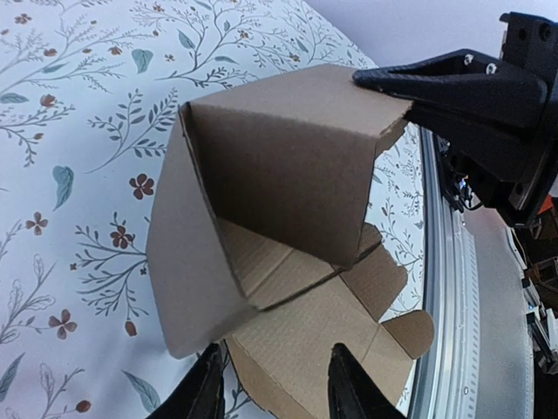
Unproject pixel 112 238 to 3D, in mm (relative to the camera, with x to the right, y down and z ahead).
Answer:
(-91, 18, 146)

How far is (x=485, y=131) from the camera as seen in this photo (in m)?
0.10

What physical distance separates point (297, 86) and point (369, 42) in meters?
0.60

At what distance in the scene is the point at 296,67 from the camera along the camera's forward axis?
345 millimetres

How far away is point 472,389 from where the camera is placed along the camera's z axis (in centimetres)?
27.4

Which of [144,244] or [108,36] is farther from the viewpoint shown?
[108,36]

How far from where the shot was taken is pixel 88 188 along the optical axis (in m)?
0.15

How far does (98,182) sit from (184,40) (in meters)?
0.18

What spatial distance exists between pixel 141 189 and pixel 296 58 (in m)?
0.28

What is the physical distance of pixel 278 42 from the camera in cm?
35.0

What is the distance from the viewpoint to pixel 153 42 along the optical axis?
22.7 cm

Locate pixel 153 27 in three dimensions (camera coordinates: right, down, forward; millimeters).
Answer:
(-119, -172, 236)

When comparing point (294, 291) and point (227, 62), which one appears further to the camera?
point (227, 62)

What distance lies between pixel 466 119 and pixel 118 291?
7.13 inches

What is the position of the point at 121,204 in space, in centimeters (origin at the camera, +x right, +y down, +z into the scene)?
(-9.0, 0.0, 15.7)

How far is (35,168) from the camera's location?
13.2 cm

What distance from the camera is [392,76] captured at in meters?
0.10

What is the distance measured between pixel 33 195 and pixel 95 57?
0.414ft

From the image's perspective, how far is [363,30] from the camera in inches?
21.82

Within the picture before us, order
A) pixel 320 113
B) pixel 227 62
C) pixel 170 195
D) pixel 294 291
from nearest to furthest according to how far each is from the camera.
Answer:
pixel 320 113 < pixel 170 195 < pixel 294 291 < pixel 227 62

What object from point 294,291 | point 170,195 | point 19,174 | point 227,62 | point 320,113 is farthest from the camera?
point 227,62

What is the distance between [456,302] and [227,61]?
39.6 centimetres
